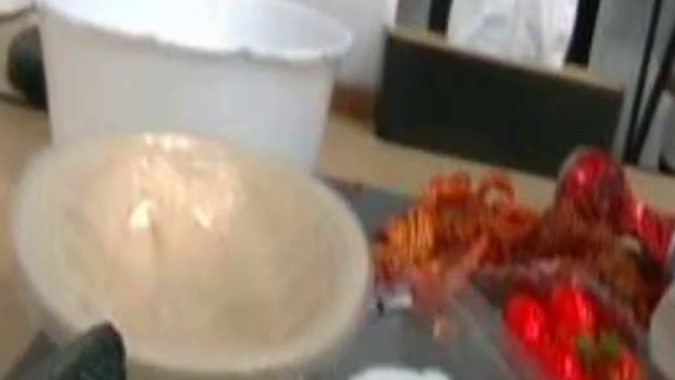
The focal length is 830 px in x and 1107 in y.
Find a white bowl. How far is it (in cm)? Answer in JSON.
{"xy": [155, 50], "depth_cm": 48.2}
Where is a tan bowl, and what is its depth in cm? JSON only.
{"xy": [213, 251], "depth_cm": 41.5}
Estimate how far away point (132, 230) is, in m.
0.402
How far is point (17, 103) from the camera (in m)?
0.630
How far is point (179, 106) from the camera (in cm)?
49.8
